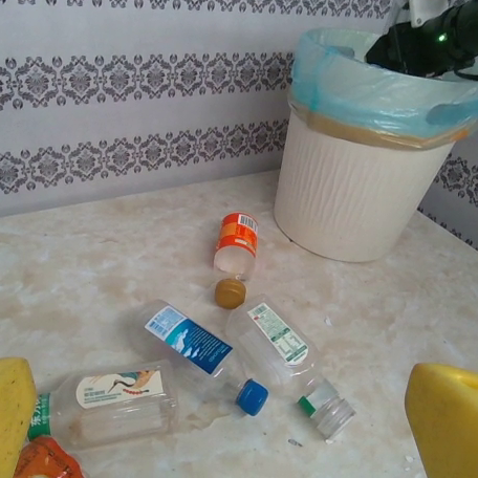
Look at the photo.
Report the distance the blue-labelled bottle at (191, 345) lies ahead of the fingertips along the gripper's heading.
26 cm.
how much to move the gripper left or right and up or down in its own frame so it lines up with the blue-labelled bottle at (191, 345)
3 cm left, then 22 cm down.
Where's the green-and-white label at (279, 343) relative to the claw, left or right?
Right.
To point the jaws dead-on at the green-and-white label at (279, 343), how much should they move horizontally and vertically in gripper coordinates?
6 cm right, then 23 cm down.
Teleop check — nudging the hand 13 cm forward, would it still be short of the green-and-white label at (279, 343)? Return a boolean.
True
